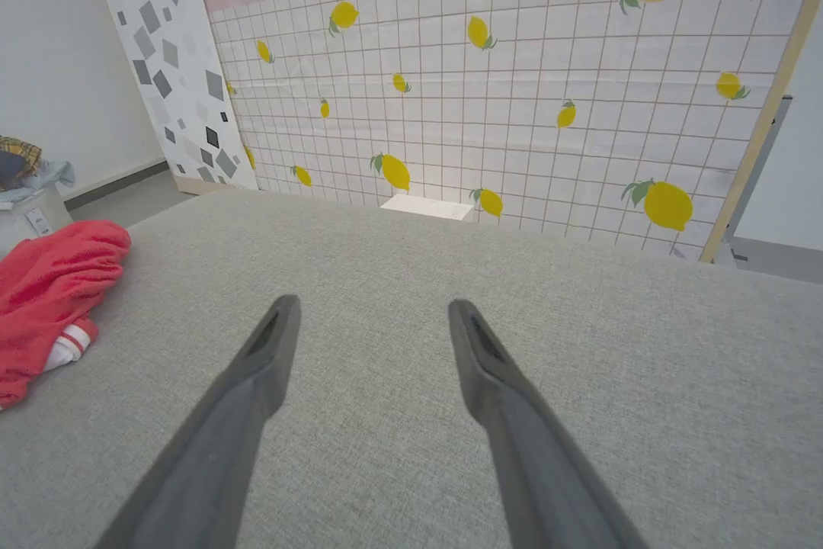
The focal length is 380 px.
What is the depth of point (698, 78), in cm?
57.9
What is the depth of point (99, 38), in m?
1.60
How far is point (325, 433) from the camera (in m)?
0.20
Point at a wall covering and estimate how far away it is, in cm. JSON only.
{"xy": [554, 111], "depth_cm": 72.2}
